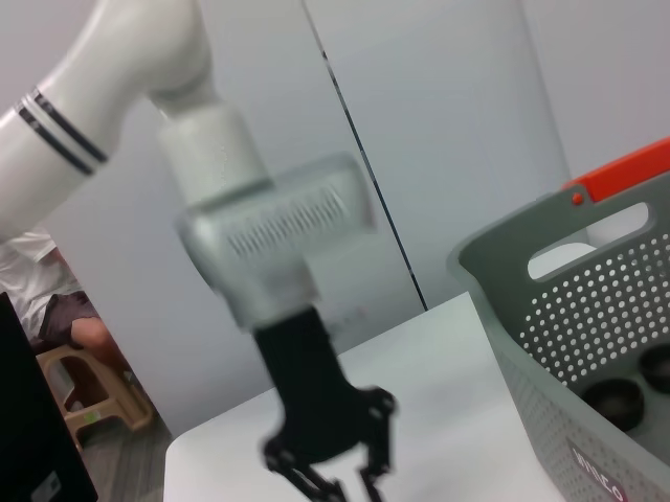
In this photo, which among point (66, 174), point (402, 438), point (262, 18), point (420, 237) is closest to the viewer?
point (66, 174)

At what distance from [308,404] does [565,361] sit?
23.2cm

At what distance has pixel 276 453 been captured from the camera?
1.421 ft

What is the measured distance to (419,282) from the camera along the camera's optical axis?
0.852 meters

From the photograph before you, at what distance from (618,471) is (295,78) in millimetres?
557

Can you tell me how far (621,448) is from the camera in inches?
11.55

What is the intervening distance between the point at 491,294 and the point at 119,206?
0.467 meters

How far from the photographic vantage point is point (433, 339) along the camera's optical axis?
2.446ft

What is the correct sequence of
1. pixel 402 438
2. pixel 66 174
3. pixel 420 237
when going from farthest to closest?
pixel 420 237 → pixel 402 438 → pixel 66 174

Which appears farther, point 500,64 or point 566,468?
point 500,64

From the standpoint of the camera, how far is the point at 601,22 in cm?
63.5

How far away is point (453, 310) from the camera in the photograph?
2.583ft

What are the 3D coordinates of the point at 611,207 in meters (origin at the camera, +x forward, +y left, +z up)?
(0.506, -0.214, 0.038)

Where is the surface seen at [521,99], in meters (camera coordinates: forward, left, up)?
(0.785, -0.222, 0.192)

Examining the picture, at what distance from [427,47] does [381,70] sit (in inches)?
2.36

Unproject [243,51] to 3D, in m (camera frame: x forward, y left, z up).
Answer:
(0.721, 0.111, 0.230)

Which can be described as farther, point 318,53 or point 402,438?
point 318,53

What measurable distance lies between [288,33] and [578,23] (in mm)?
312

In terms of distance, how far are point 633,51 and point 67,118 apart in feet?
1.682

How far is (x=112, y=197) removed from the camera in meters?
0.749

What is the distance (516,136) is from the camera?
801mm

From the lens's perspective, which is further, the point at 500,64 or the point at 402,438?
the point at 500,64

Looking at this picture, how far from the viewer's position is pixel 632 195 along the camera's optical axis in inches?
19.96
